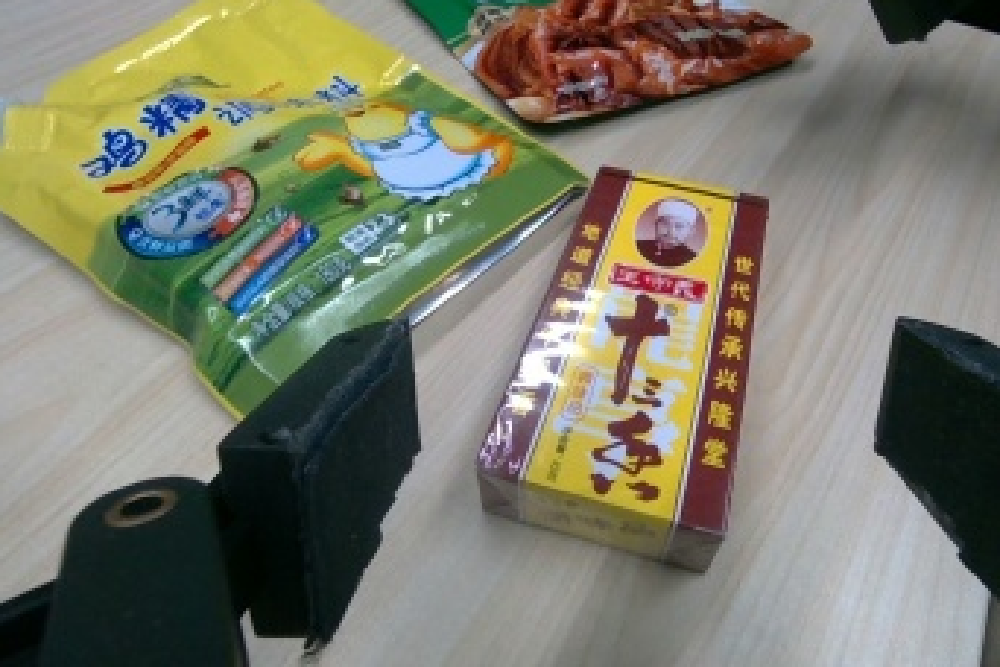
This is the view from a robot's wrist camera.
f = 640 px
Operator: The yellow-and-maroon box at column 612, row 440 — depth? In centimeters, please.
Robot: Close to 15.2 cm.
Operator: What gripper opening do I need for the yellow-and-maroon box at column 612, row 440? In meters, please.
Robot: 0.058 m wide.
